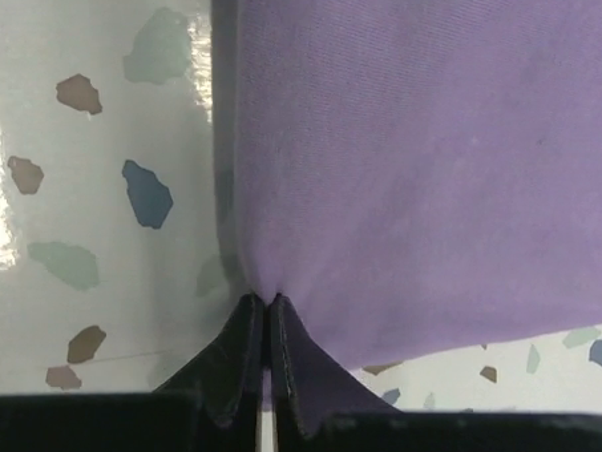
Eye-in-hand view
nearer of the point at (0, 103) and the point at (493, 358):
The point at (0, 103).
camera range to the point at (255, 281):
14.9 centimeters.
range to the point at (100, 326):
14.5 centimeters.
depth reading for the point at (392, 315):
17.1 centimeters.
